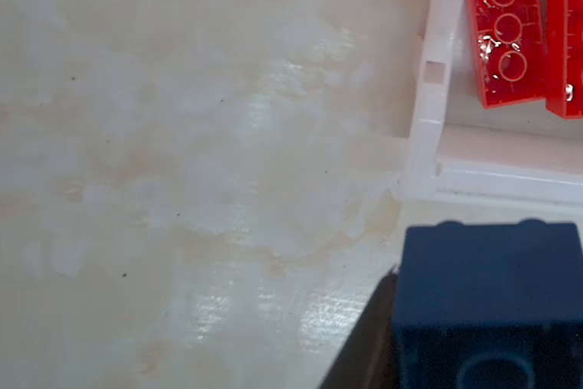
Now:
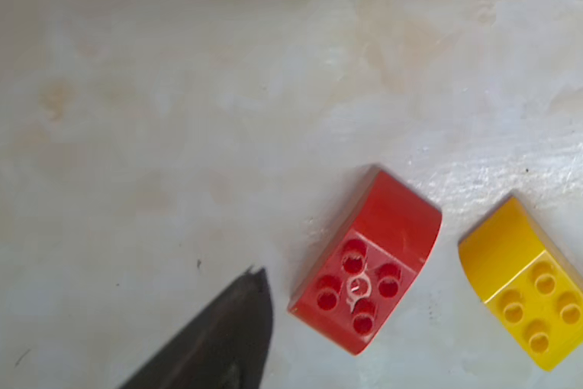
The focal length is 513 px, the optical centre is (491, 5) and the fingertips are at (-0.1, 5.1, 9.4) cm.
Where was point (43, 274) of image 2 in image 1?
out of view
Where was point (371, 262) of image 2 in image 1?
out of view
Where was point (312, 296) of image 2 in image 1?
out of view
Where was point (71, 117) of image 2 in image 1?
[161, 372]
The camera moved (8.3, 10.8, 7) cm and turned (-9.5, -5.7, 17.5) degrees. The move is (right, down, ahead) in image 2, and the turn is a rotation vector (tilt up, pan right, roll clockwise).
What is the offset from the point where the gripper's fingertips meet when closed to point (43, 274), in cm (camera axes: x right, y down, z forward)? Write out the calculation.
Match in image 1: out of view, so can't triangulate
Depth by eye: about 20.2 cm
Right of the camera: about -17.7 cm
Down from the camera: about 9.9 cm
From the fingertips = (right, down, depth) - fingertips = (-17.7, 9.9, 20.2) - (-0.1, 5.1, 9.4) = (-17.6, 4.8, 10.8) cm
Would the fingertips close on that exact spot? no
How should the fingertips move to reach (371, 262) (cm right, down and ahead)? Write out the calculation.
Match in image 1: out of view, so can't triangulate
Depth by eye: about 19.6 cm
Right of the camera: about -4.6 cm
Down from the camera: about 9.2 cm
From the fingertips = (right, down, depth) - fingertips = (-4.6, 9.2, 19.6) - (-0.1, 5.1, 9.4) = (-4.5, 4.1, 10.2) cm
Would the fingertips close on that exact spot? no
